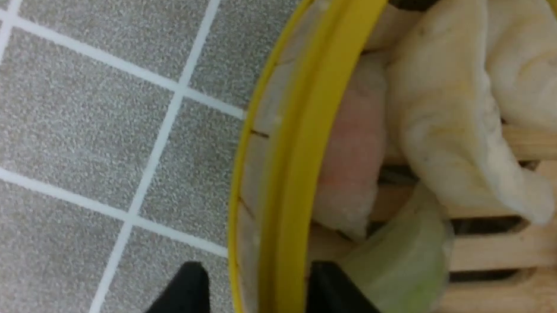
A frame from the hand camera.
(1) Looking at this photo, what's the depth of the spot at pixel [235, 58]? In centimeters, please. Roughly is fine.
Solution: Roughly 15 cm
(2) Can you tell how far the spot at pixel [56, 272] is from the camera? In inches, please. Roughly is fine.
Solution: Roughly 6 in
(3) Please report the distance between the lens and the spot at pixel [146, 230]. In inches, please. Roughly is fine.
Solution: Roughly 6 in
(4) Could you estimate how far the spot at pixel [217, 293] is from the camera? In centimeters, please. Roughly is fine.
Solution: Roughly 15 cm
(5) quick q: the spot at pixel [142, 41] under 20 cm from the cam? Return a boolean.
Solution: True
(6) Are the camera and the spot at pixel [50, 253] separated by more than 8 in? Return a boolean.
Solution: False
